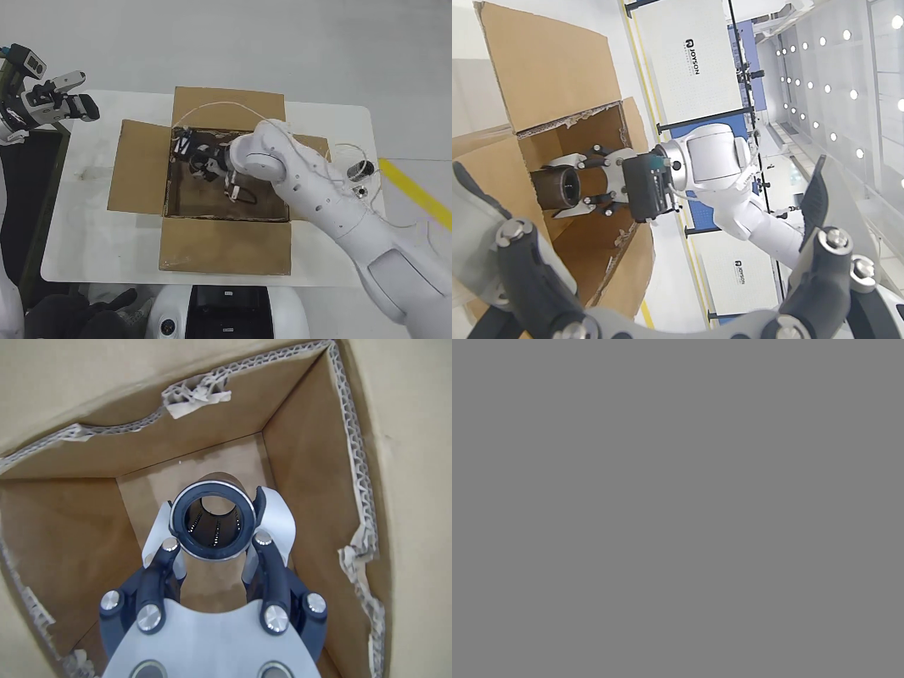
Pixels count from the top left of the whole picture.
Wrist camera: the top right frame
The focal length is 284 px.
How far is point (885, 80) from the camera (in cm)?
513.5
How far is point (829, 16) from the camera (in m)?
6.415
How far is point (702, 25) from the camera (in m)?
2.975
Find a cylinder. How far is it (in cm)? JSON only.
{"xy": [558, 186], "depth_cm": 34.5}
